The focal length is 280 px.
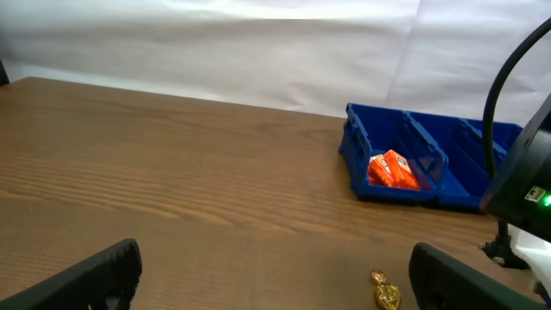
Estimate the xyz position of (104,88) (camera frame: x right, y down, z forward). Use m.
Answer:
(-0.366, -0.150, 0.615)

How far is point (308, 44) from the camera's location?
534mm

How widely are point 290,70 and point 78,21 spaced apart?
0.44 m

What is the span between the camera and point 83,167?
380 mm

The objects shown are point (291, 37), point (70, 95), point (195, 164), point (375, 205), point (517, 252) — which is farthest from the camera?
point (70, 95)

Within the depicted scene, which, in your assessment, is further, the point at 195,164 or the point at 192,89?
the point at 192,89

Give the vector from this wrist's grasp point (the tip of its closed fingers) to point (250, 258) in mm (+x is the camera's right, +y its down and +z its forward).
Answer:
(-19, 70, 191)

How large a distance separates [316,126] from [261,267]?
352 millimetres

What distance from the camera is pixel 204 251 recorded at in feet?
0.95

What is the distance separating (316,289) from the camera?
0.871 ft

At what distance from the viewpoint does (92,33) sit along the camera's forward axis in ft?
1.86

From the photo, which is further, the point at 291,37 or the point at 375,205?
the point at 291,37

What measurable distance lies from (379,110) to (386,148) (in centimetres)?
7.5

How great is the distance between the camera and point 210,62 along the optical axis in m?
0.57

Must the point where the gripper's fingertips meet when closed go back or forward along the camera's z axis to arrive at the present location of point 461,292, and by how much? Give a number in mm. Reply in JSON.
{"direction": "back", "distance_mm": 30}

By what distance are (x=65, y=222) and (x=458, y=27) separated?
2.199 ft

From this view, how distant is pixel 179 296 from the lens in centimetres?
24.5

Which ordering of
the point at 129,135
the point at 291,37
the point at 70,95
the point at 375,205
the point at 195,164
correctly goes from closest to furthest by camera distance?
the point at 375,205
the point at 195,164
the point at 129,135
the point at 291,37
the point at 70,95

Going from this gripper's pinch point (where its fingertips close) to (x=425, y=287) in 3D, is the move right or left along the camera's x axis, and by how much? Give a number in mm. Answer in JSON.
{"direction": "right", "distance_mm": 46}

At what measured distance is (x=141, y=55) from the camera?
0.58 metres

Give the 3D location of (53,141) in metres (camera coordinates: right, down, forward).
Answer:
(-0.331, -0.022, 0.424)

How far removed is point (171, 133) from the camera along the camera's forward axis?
0.48 meters

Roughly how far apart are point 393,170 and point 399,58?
10.43 inches

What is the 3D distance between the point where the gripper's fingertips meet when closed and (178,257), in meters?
0.21

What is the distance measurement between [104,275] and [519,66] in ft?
2.36

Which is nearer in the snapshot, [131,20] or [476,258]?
[476,258]

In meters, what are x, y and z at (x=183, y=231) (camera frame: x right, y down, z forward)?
(-0.094, 0.083, 0.308)
